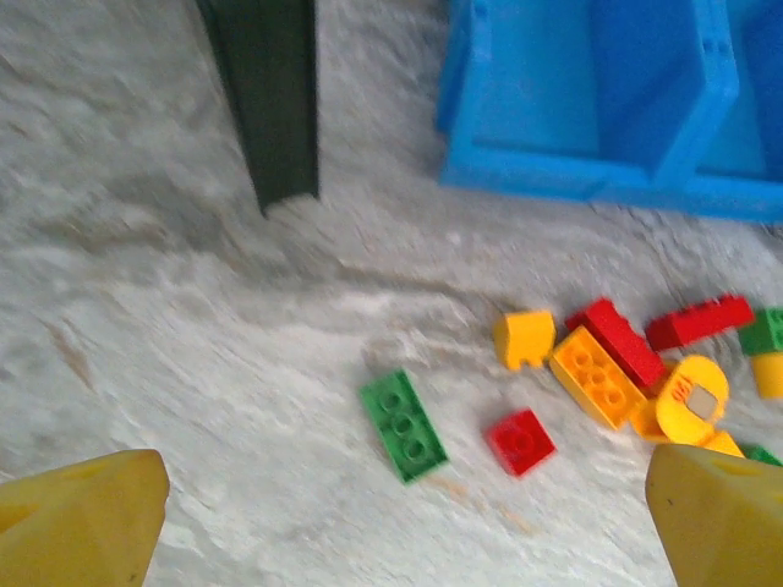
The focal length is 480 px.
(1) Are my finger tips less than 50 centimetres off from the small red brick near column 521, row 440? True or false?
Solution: True
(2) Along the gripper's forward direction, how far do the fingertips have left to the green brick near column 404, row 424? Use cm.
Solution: 16.4 centimetres
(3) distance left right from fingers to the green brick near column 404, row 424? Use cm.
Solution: Right by 0.1 centimetres
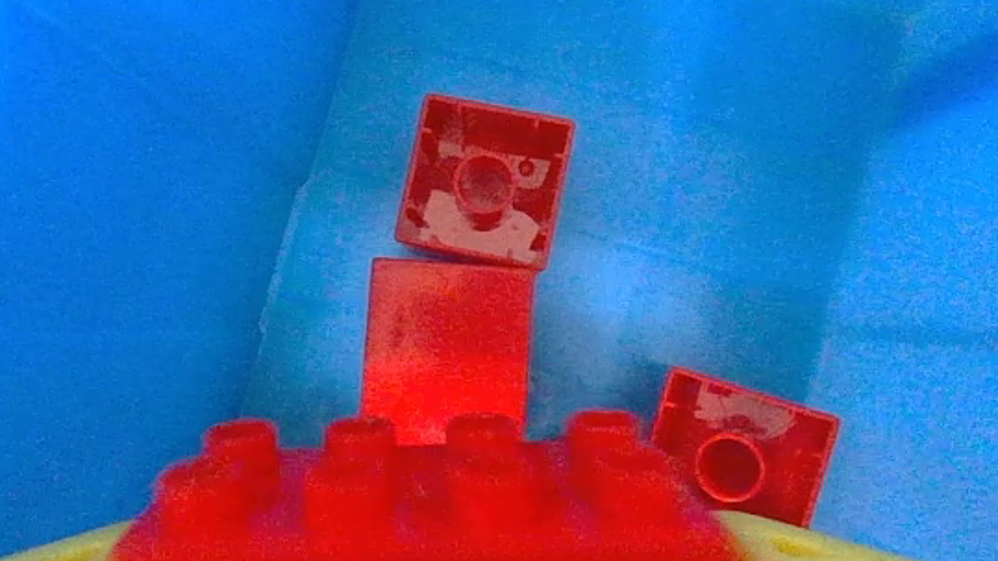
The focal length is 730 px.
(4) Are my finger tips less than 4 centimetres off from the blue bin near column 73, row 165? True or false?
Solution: False
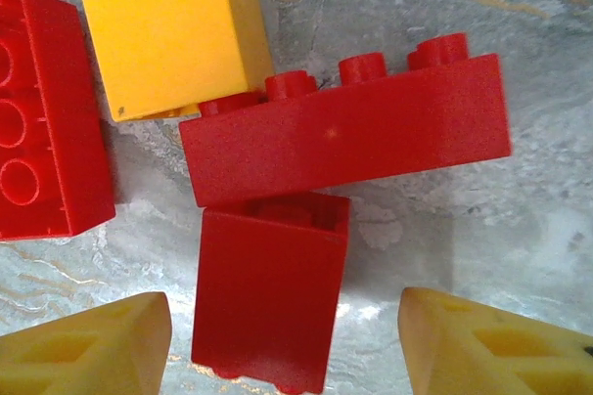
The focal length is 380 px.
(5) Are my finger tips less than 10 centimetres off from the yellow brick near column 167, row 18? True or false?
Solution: True
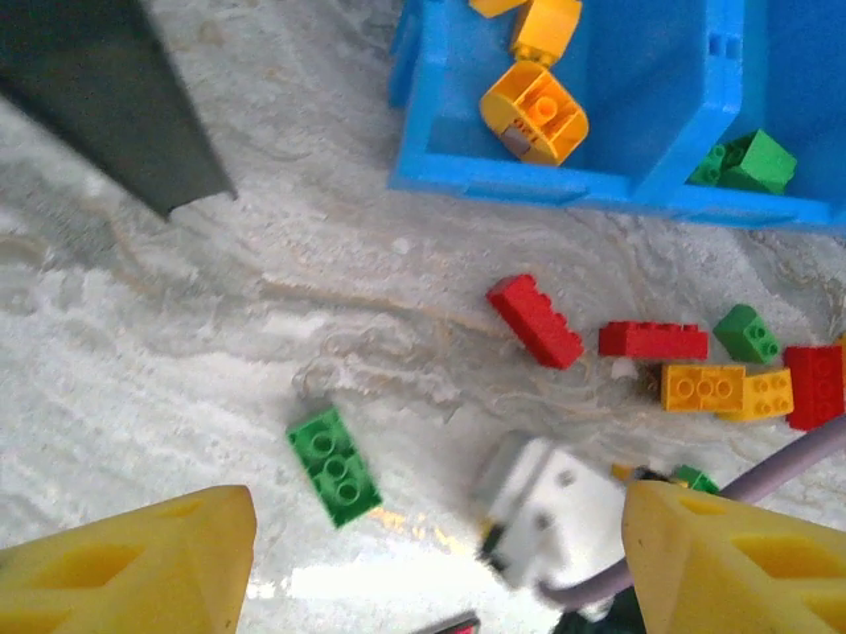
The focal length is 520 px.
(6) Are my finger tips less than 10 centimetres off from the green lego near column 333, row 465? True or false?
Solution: False
